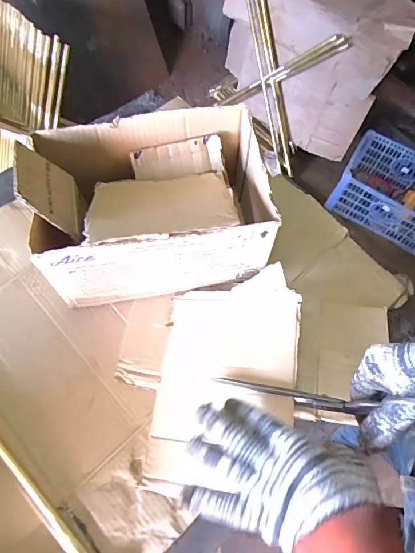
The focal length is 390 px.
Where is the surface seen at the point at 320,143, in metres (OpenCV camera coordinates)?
(0.411, -0.481, 1.415)

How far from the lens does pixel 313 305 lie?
55.2 cm

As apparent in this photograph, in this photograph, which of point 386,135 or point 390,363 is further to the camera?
point 386,135

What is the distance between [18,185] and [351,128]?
1.182 metres

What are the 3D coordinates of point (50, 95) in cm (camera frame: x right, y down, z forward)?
(-47.9, -55.4, 119.3)

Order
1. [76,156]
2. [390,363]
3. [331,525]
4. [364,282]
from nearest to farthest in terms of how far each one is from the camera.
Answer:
[331,525]
[390,363]
[76,156]
[364,282]

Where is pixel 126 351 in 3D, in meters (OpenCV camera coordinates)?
(-0.107, 0.099, 0.517)

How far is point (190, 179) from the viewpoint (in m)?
0.516

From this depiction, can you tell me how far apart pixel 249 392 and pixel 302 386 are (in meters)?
0.090

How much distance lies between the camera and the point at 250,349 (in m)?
0.485

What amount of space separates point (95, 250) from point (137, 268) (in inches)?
2.60

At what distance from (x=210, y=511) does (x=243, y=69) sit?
1.438 m

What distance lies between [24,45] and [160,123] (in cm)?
96.2

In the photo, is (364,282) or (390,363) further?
(364,282)

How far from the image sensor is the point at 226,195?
1.578ft

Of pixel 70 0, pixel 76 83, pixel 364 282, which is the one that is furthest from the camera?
pixel 76 83

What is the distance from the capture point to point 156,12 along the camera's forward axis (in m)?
1.553

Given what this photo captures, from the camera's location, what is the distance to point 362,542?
0.944ft

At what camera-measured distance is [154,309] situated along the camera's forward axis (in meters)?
0.541

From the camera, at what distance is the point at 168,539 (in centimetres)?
43.6

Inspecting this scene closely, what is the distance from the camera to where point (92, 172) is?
525mm

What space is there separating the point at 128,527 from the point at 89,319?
25.2 cm

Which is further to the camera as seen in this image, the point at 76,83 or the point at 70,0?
the point at 76,83
